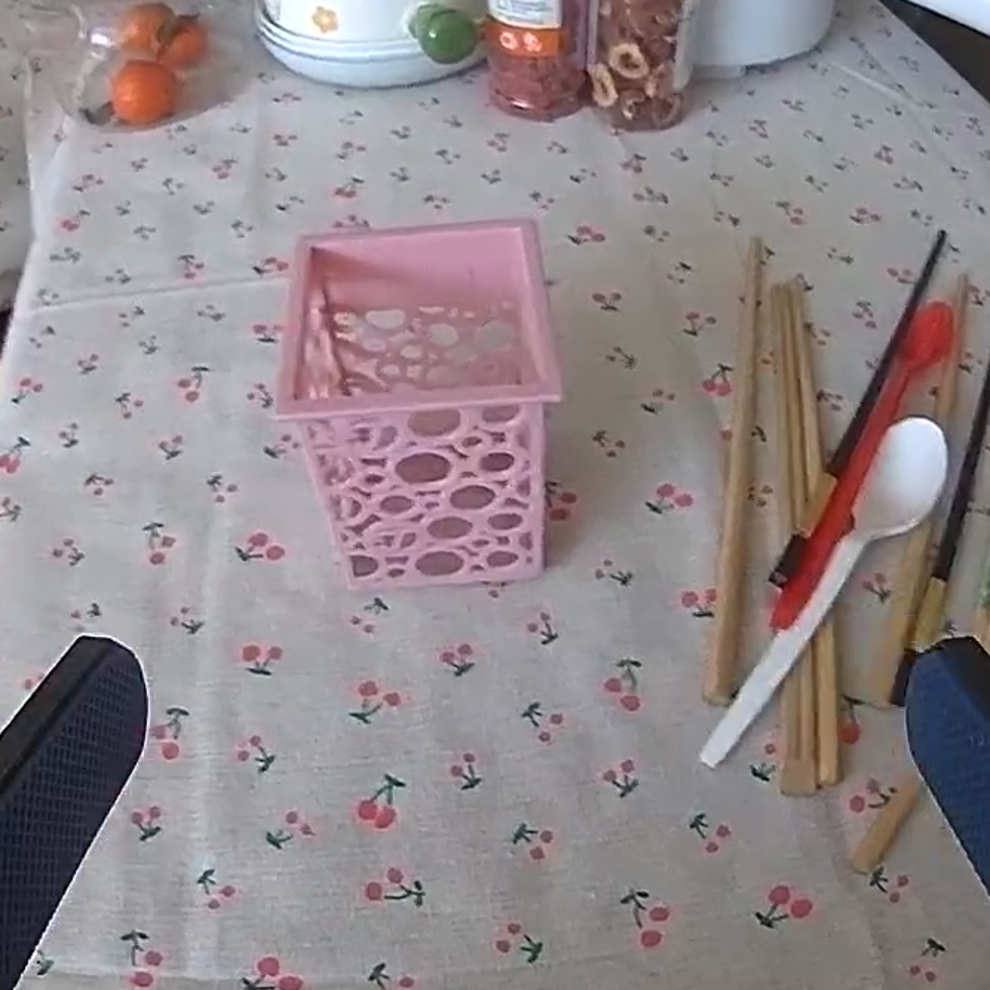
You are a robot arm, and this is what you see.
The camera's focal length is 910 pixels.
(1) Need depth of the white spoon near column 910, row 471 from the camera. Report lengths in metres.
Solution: Roughly 0.332 m from the viewpoint.
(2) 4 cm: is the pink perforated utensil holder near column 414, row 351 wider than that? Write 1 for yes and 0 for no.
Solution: 1
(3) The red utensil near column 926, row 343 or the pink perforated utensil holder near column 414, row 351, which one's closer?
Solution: The pink perforated utensil holder sits closer.
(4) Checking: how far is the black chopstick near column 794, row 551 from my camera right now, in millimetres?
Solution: Roughly 305 mm from the viewpoint.
